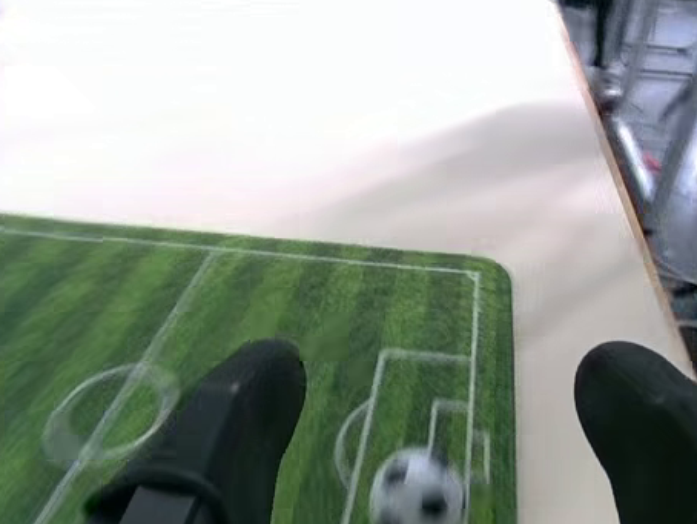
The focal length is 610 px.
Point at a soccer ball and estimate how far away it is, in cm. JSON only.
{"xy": [416, 490], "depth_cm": 14.7}
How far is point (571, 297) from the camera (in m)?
0.221
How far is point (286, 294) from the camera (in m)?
0.225
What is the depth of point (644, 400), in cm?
8.2
